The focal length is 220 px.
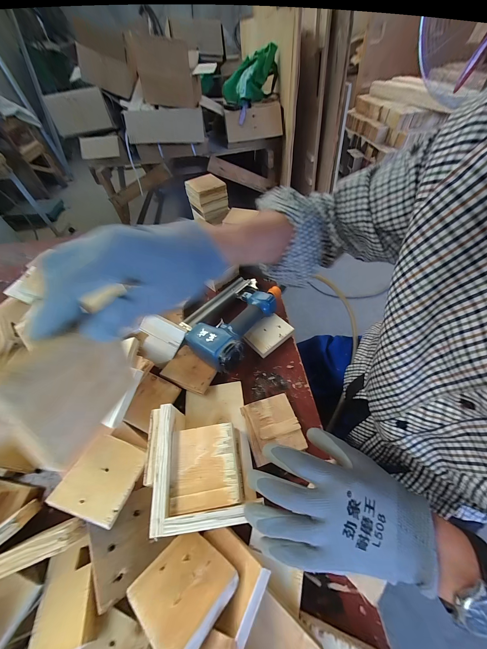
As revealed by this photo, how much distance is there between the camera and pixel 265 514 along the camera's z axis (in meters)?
0.23

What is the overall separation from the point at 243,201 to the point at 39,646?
1.69m

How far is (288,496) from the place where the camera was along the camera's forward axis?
8.99 inches

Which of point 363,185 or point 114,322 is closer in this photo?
point 114,322

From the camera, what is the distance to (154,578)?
245 millimetres

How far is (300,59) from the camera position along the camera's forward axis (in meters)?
0.96

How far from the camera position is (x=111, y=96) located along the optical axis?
1000 mm

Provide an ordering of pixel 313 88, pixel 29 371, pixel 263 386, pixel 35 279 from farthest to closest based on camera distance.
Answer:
pixel 313 88 → pixel 35 279 → pixel 263 386 → pixel 29 371

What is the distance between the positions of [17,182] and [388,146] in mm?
2546

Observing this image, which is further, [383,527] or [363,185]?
[363,185]

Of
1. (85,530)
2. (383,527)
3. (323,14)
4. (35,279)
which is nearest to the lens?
(383,527)

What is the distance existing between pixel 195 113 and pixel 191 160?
0.24m

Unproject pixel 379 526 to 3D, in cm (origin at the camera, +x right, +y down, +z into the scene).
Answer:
(12.8, 18.9, 20.8)

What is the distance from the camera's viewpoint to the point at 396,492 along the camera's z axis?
0.739ft

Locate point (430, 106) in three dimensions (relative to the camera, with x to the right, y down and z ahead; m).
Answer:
(1.251, -1.462, 1.484)

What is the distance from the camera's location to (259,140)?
47.25 inches

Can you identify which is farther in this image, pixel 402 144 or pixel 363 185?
pixel 402 144

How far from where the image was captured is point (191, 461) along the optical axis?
0.948 ft

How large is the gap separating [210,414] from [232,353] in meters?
0.11

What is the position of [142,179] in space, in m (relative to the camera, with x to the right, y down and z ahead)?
(-0.587, -0.844, 1.290)

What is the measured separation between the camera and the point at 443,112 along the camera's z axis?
1.44 meters

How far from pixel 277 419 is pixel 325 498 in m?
0.15

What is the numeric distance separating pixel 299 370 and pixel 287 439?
0.13m
